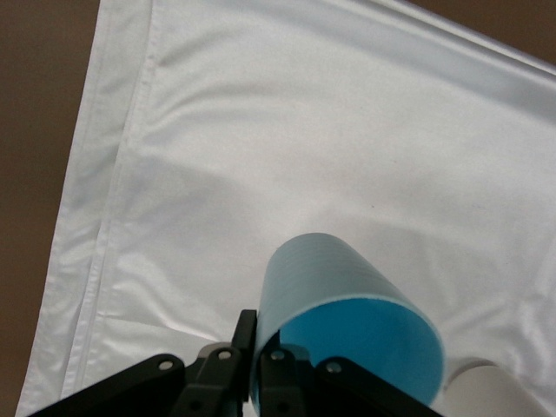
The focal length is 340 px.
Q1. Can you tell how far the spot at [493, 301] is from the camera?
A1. 36.7 cm

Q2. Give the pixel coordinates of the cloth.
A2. [261, 130]

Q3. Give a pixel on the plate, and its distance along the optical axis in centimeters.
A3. not in view

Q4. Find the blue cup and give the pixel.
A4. [348, 313]

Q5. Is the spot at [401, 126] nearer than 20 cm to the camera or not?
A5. no

